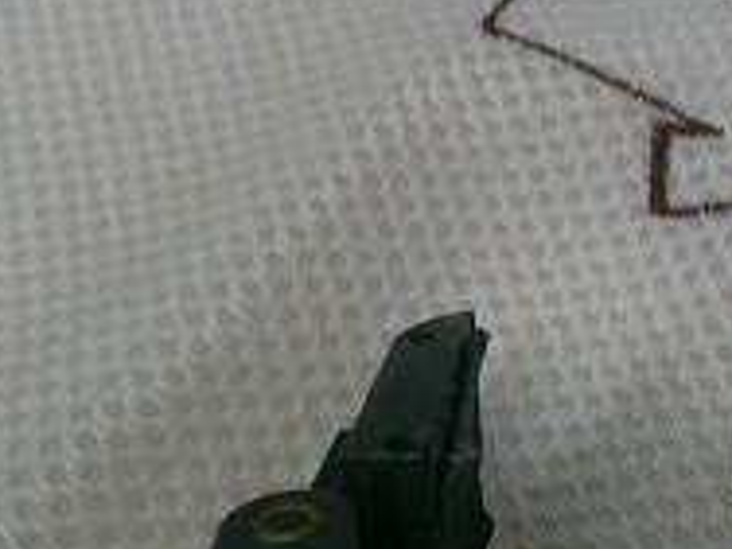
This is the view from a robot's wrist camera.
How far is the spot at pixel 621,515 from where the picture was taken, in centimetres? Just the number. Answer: 9.0
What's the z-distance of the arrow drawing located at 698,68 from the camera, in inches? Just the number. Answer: 5.1
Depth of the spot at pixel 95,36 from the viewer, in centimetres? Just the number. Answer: 15.8
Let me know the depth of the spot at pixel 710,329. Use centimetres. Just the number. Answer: 9.7
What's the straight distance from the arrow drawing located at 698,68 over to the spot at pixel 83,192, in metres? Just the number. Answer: 0.100
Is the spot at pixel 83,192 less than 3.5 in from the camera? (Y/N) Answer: N
